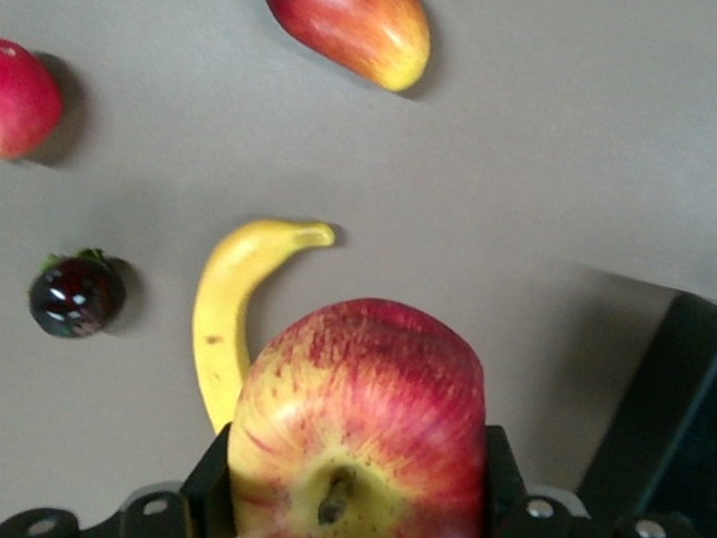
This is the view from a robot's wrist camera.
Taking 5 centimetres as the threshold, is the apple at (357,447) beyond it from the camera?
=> yes
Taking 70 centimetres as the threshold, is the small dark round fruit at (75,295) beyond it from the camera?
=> no
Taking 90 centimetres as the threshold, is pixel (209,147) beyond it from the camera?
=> no
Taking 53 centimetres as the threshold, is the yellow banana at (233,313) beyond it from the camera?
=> no
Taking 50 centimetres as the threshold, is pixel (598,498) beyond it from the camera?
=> no
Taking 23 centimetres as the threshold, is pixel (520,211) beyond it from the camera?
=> yes
